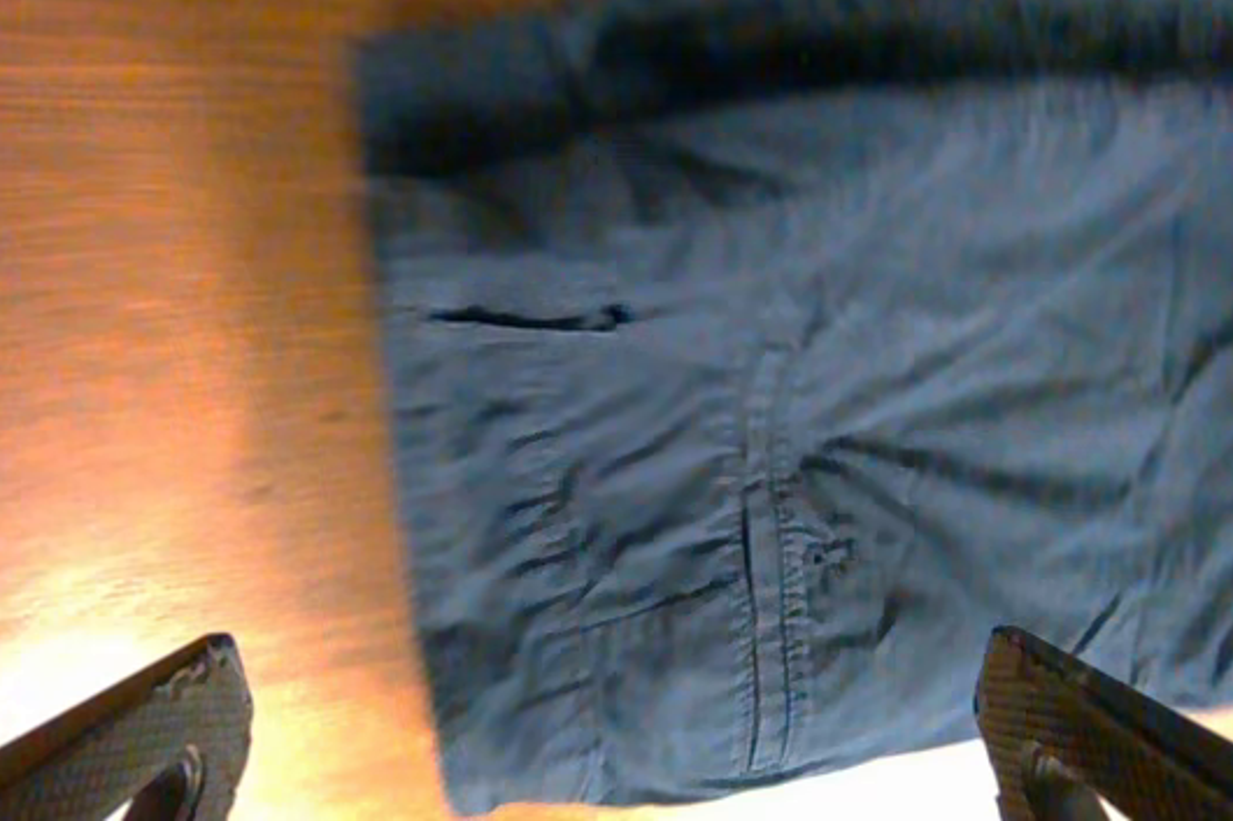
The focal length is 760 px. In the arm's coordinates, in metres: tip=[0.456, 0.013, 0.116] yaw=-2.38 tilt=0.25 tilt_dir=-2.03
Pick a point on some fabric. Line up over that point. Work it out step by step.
Fabric: at (866, 266)
Spot straight below the gripper: (511, 367)
Error right in the image: about 0.102 m
Error up in the image: about 0.026 m
Image right, in the arm's axes = (cos(yaw), sin(yaw)) = (cos(-2.38), sin(-2.38)) = (-0.724, -0.690)
Image up, in the arm's axes = (-sin(yaw), cos(yaw)) = (0.690, -0.724)
Move = error right * image right + error up * image up = 0.102 * (-0.724, -0.690) + 0.026 * (0.690, -0.724) = (-0.056, -0.089) m
Goal = tip + move = (0.456, 0.013) + (-0.056, -0.089) = (0.400, -0.076) m
Length of the move = sqrt((-0.056)^2 + (-0.089)^2) = 0.105 m
Lined up before moving (within 0.02 m)? 0.105 >= 0.02, so no
